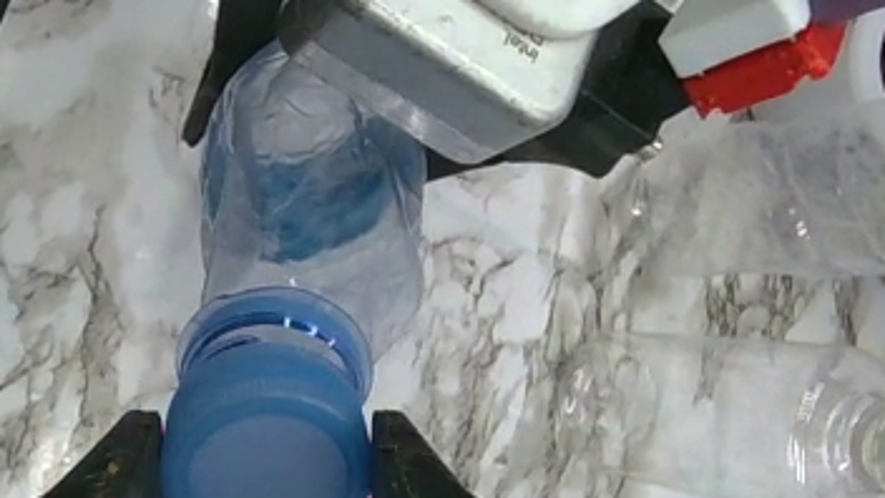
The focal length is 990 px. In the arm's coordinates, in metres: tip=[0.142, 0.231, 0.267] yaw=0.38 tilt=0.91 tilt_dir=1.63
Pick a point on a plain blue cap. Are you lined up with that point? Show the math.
Plain blue cap: at (265, 448)
Where the gripper would land if it went straight down: (268, 435)
Error right in the picture ~ -0.005 m
Error up in the picture ~ 0.000 m
Picture right, in the arm's axes = (cos(yaw), sin(yaw)) = (cos(0.38), sin(0.38)) = (0.929, 0.371)
Picture up, in the arm's axes = (-sin(yaw), cos(yaw)) = (-0.371, 0.929)
Move = error right * picture right + error up * picture up = -0.005 * (0.929, 0.371) + 0.000 * (-0.371, 0.929) = (-0.005, -0.002) m
Target = tip + move = (0.142, 0.231) + (-0.005, -0.002) = (0.137, 0.229) m
Length of the move = sqrt((-0.005)**2 + (-0.002)**2) = 0.005 m
Lined up (within 0.02 m)? 0.005 < 0.02, so yes
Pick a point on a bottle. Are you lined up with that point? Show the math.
Bottle: at (808, 436)
Where the gripper would land if it went straight down: (268, 435)
Error right in the picture ~ 0.241 m
Error up in the picture ~ -0.033 m
Picture right, in the arm's axes = (cos(yaw), sin(yaw)) = (cos(0.38), sin(0.38)) = (0.929, 0.371)
Picture up, in the arm's axes = (-sin(yaw), cos(yaw)) = (-0.371, 0.929)
Move = error right * picture right + error up * picture up = 0.241 * (0.929, 0.371) + (-0.033) * (-0.371, 0.929) = (0.236, 0.059) m
Target = tip + move = (0.142, 0.231) + (0.236, 0.059) = (0.378, 0.290) m
Length of the move = sqrt(0.236**2 + 0.059**2) = 0.243 m
Lined up (within 0.02 m)? 0.243 >= 0.02, so no
